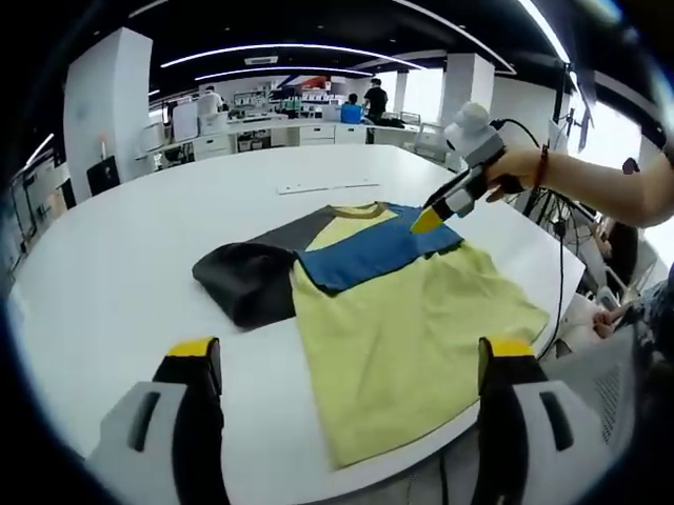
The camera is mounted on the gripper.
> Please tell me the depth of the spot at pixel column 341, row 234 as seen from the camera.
401 millimeters
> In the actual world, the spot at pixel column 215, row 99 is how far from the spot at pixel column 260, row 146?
1657 millimeters
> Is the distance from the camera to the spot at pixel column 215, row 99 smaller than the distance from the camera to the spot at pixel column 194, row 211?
No
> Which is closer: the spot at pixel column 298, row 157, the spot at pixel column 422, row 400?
The spot at pixel column 422, row 400
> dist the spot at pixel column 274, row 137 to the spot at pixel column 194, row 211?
4732 millimeters
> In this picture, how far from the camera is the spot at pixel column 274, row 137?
4346 millimeters
